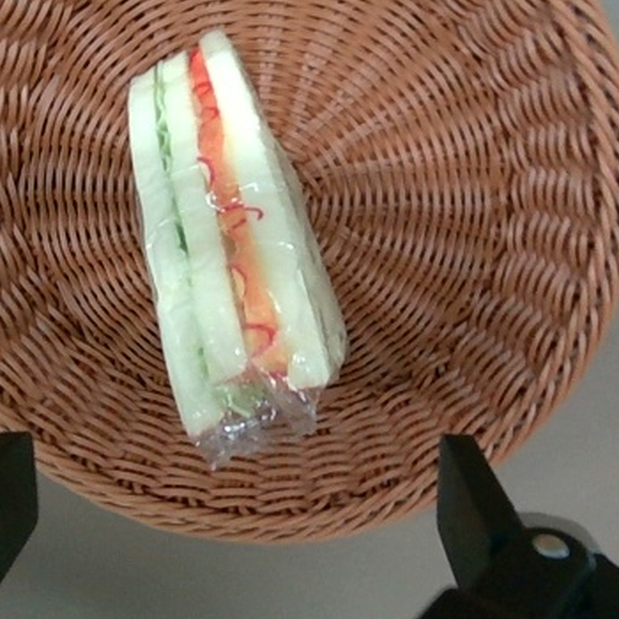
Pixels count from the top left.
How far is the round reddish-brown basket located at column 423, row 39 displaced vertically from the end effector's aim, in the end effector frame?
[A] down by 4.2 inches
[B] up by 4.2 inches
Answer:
B
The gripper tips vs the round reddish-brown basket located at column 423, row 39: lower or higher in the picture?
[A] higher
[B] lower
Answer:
B
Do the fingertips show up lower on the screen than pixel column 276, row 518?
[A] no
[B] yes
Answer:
A
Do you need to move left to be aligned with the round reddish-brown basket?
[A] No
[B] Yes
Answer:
A
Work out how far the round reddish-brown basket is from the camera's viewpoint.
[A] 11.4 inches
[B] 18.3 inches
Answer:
A
